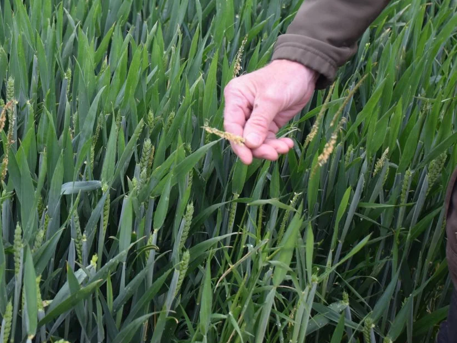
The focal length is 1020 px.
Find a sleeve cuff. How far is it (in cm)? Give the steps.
Location: (310, 56)
Opposite edges: (278, 40), (337, 69)
Span in the image = sqrt((337 - 278)**2 + (69 - 40)**2) = 66 px
True span ~ 9.9 cm
Distance from the camera = focal length * true span / span in the image = 1020 * 9.9 / 66 = 153.0 cm
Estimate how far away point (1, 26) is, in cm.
190.8
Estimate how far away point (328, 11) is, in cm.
153.2
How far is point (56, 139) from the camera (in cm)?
146.2
